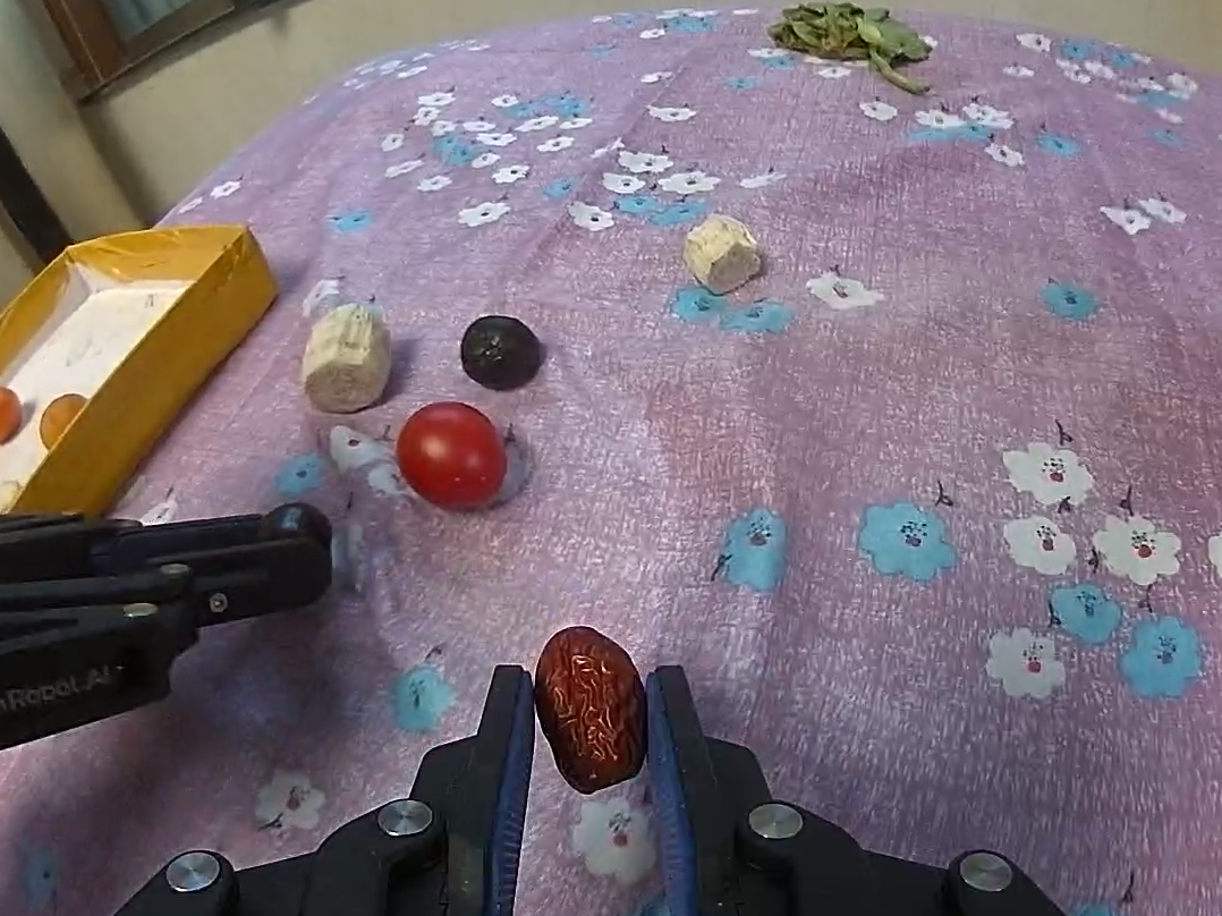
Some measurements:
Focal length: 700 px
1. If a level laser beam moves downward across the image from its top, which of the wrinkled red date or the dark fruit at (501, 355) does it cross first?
the dark fruit
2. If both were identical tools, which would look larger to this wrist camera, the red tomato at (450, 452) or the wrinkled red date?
the wrinkled red date
